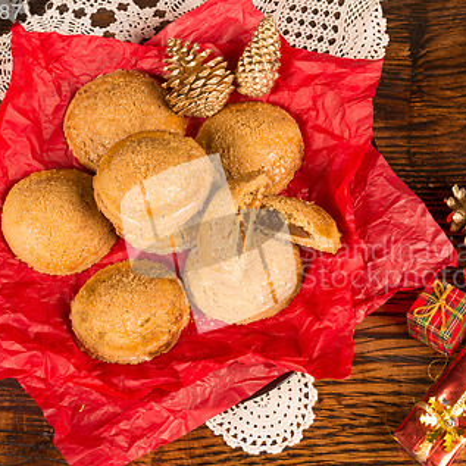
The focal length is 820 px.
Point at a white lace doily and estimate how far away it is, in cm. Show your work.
Location: (269, 418)
Edges: (224, 438), (316, 394)
Size in pixels = sqrt((316 - 224)^2 + (438 - 394)^2) = 102 px
Actual size ≈ 6.1 cm
Distance from the camera = focal length * actual size / size in pixels = 820 * 6.1 / 102 = 49.0 cm
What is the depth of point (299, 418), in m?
0.48
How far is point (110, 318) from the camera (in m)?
0.46
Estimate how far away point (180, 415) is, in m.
0.47
